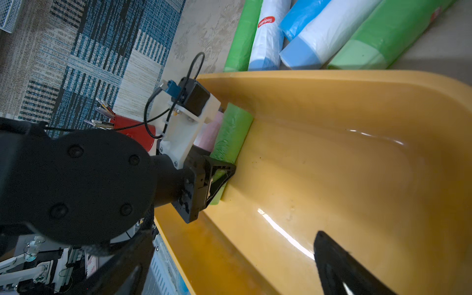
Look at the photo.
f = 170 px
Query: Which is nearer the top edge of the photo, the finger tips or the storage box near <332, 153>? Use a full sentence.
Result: The storage box near <332, 153> is nearer the top of the photo than the finger tips.
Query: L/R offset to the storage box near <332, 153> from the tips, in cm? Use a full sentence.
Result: The side-to-side move that centers the gripper on the storage box near <332, 153> is 11.1 cm right.
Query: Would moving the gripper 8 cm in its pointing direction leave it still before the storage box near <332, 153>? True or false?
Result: True
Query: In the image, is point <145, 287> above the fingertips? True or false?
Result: False.
